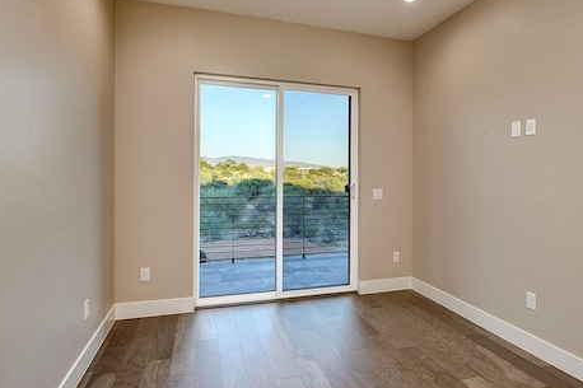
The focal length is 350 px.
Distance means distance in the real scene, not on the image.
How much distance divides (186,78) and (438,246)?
2.94 meters

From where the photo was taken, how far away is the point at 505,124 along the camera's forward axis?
266 cm

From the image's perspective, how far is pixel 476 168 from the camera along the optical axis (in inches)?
117

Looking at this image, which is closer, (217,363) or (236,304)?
(217,363)

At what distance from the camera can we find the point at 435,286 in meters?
3.55

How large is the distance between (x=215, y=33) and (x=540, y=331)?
3.64 meters

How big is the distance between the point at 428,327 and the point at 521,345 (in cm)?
68

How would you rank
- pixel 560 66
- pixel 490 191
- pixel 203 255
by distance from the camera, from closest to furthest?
pixel 560 66 < pixel 490 191 < pixel 203 255

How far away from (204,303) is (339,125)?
2287mm

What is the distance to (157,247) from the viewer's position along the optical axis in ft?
11.0

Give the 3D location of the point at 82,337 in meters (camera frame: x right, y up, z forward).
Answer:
(-1.30, -0.90, 2.39)

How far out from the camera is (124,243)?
327cm

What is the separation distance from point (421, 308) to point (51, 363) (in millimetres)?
2878

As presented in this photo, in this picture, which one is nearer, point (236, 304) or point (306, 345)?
point (306, 345)

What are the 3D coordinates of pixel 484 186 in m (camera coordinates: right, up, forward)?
(1.65, 0.07, 2.90)

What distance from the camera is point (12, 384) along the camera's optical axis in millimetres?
1528

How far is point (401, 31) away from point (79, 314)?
3731 mm

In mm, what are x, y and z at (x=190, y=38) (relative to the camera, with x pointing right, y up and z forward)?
(-921, 1440, 3321)

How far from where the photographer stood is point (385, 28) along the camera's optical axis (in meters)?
3.58

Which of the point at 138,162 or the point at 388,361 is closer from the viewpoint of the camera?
the point at 388,361

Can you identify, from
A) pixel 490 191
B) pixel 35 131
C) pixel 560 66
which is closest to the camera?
pixel 35 131

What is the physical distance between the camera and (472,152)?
3016mm

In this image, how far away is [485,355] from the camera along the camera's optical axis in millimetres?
2462
